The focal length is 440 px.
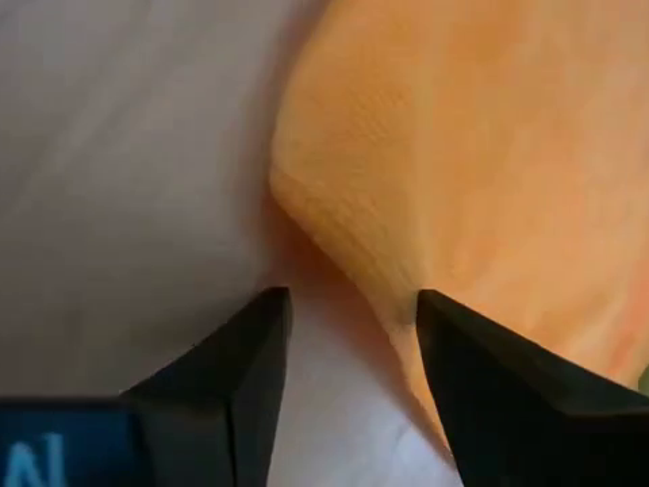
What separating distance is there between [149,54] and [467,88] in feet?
0.339

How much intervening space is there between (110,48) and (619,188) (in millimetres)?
261

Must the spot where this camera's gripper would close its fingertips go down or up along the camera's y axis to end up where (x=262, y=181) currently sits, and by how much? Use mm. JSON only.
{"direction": "up", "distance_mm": 33}

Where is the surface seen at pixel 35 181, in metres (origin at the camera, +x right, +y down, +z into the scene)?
(-0.048, -0.010, 0.070)

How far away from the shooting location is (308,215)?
10.6cm

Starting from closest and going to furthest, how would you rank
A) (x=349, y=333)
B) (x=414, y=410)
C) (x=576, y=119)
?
(x=349, y=333) < (x=414, y=410) < (x=576, y=119)

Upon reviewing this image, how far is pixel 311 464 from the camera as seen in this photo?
12.9 cm

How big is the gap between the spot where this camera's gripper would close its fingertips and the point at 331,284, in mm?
14

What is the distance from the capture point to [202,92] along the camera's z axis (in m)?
0.086

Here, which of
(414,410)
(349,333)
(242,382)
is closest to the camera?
(242,382)

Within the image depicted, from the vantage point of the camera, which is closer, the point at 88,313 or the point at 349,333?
the point at 88,313

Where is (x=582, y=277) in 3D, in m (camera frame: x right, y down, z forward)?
(0.132, 0.018, 0.230)

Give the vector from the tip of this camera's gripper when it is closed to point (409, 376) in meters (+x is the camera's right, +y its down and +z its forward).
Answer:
(0.024, 0.027, 0.043)

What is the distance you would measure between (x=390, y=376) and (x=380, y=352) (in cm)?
1.2

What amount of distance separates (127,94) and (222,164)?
0.023 m

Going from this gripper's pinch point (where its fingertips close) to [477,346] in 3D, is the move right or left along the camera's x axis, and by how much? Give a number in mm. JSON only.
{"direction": "right", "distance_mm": 21}

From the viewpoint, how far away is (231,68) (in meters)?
0.090

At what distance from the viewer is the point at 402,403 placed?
15.6 cm

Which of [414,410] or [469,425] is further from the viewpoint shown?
[414,410]

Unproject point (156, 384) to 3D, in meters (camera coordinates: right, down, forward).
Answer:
(-0.024, 0.020, 0.061)

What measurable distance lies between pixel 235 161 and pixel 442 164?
0.072 metres

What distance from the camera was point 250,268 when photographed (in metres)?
0.102

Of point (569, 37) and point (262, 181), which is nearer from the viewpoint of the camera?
point (262, 181)

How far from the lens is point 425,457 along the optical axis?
0.568 ft

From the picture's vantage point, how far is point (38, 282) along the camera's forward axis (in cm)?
7.2

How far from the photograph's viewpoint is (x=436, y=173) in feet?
0.450
